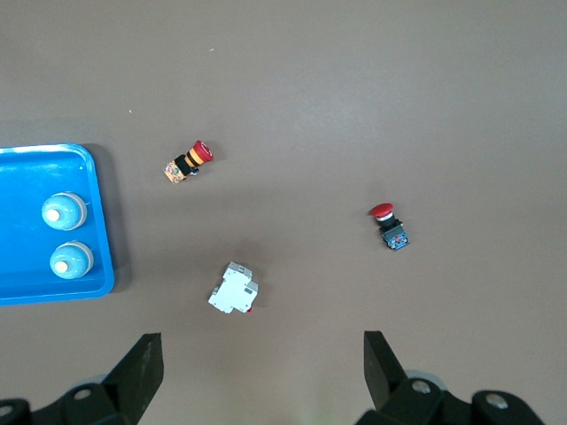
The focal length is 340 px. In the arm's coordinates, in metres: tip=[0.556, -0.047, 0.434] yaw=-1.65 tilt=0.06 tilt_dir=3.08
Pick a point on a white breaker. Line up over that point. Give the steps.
White breaker: pixel (236, 291)
Going straight down, the gripper lands at: (276, 204)
Offset right in the picture ~ -0.070 m
Offset up in the picture ~ -0.145 m
Picture right, in the arm's axes = (cos(yaw), sin(yaw)) = (cos(-1.65), sin(-1.65)) = (-0.079, -0.997)
Picture up, in the arm's axes = (-sin(yaw), cos(yaw)) = (0.997, -0.079)
Move = offset right * picture right + offset up * picture up = -0.070 * (-0.079, -0.997) + (-0.145) * (0.997, -0.079) = (-0.139, 0.081) m
Goal = tip + move = (0.556, -0.047) + (-0.139, 0.081) = (0.417, 0.034) m
Length of the move = sqrt((-0.139)**2 + 0.081**2) = 0.161 m
Lined up already (within 0.02 m)? 0.161 >= 0.02, so no
